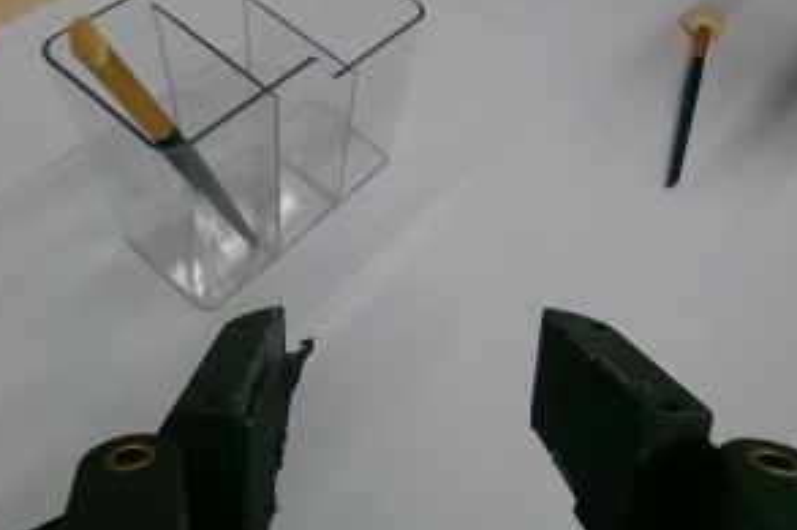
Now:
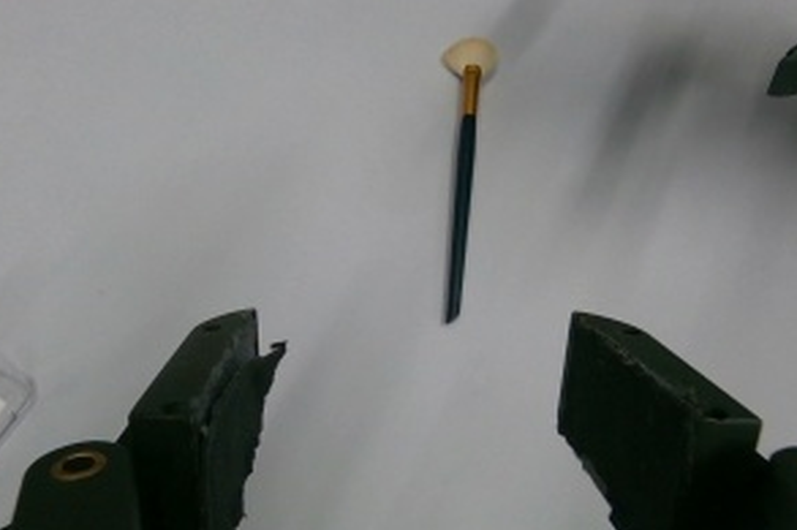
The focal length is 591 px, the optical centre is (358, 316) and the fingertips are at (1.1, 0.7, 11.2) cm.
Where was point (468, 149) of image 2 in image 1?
[695, 80]
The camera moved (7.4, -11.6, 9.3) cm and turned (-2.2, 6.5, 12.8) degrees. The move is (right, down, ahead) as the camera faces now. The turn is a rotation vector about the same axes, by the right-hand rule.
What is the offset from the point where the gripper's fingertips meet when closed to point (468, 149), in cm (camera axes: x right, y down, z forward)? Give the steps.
Match in image 1: (695, 80)
Lens distortion: small
With the camera's turn undone = (695, 80) rotated by (2.2, -6.5, -12.8) degrees = (557, 6)
Parallax in y = 6 - 149 = -143 px
Pixels from centre = 6 - 316 = -310 px
Depth = (focal length * move down - pixels from centre * move ahead) / parallax = (591 * (-11.6) - (-310) * 9.3) / (-143) = (-6855.6 - (-2883)) / (-143) = -3972.6 / (-143) = 27.8 cm
Right of the camera = (x - centre x) * depth / focal length = (468 - 358) * 27.8 / 591 = 5.2 cm
Down from the camera = (y - centre y) * depth / focal length = (149 - 316) * 27.8 / 591 = -7.9 cm
From the fingertips = (right, down, depth) - fingertips = (5.2, -7.9, 27.8) - (1.1, 0.7, 11.2) = (4.1, -8.6, 16.6) cm
If I closed now, would that point be between the fingertips? no
